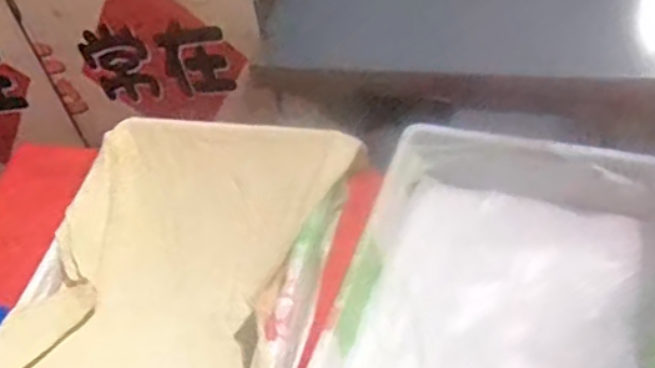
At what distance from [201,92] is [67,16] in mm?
319

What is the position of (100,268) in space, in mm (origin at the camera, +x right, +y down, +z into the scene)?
(-379, 142, 1144)

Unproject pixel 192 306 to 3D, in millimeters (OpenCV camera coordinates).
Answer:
(-220, 199, 1120)

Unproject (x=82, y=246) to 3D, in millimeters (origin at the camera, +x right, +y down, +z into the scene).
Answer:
(-402, 103, 1129)

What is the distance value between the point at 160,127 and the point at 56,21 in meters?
0.448

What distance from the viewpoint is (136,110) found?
1.635m

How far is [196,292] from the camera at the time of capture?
1143mm

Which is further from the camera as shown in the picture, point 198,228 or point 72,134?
point 72,134

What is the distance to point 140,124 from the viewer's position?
1.222 m

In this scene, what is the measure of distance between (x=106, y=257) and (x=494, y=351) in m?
0.638

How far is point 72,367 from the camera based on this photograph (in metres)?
1.009

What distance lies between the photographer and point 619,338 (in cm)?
105.3

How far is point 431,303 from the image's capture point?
106.1cm

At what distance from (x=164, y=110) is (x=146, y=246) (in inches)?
21.38

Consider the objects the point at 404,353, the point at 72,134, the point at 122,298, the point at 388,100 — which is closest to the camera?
the point at 404,353

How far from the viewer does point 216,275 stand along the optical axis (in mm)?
1156

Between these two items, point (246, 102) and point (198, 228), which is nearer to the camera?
point (198, 228)

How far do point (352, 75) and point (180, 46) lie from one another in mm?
372

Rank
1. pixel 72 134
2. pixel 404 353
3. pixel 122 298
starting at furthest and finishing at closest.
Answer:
pixel 72 134
pixel 122 298
pixel 404 353

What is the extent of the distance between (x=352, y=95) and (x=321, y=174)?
0.401 metres

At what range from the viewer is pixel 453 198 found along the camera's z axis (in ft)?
3.787

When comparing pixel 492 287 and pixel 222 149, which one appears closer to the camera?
pixel 492 287

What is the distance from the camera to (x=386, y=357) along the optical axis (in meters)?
0.990
